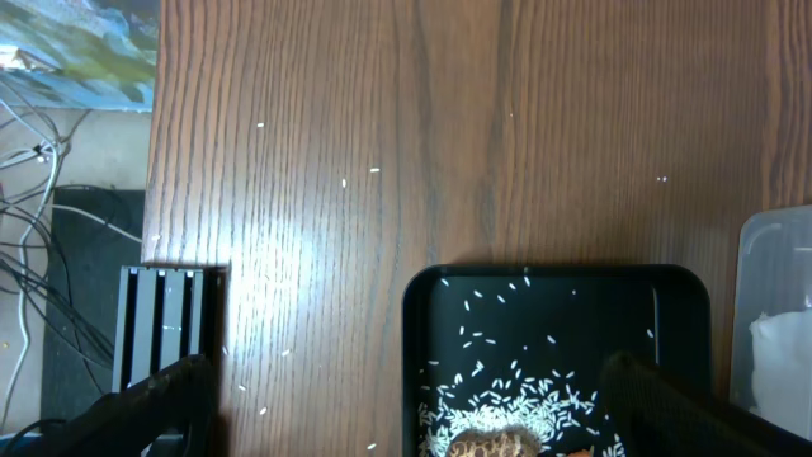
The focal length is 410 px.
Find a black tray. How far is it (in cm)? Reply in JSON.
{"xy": [596, 306], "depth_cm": 28.6}
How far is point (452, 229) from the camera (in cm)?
29.5
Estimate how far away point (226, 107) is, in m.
0.304
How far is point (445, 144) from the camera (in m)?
0.297
